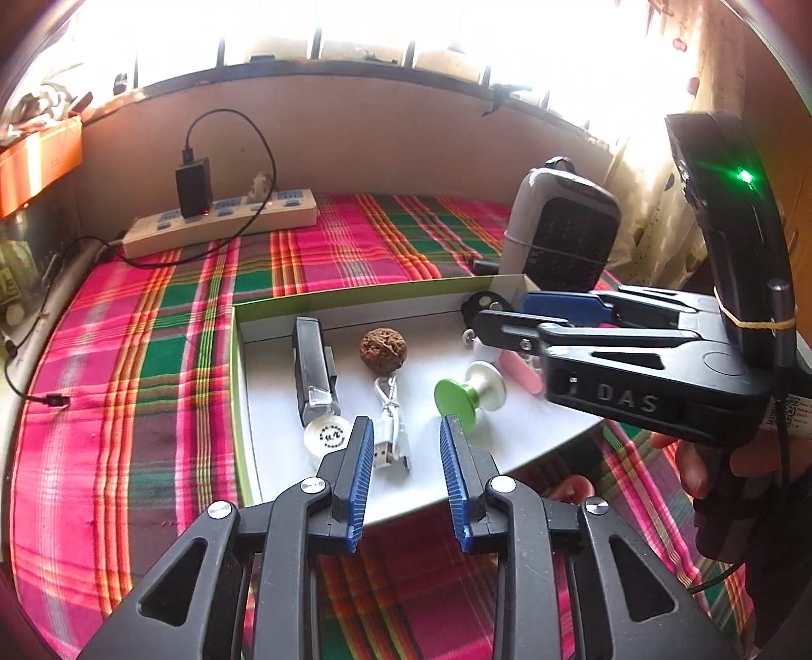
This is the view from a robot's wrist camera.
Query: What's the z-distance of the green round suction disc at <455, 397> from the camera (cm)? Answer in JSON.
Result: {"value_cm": 17.1}
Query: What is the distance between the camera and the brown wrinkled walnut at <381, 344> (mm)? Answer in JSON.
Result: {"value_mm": 190}
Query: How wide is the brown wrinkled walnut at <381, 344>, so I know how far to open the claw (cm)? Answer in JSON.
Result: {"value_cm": 2.8}
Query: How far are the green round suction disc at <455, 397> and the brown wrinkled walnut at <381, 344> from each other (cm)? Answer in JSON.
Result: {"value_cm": 5.5}
